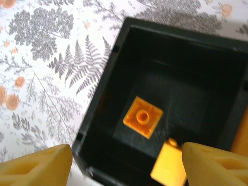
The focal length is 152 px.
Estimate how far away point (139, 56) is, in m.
0.198
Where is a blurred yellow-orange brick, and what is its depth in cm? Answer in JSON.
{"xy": [167, 166], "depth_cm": 15.6}
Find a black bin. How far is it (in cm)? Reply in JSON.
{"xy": [116, 77], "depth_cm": 15.4}
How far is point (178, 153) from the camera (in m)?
0.155
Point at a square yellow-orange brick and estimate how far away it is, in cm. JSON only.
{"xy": [142, 117], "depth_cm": 16.3}
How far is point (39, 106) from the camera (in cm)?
25.5
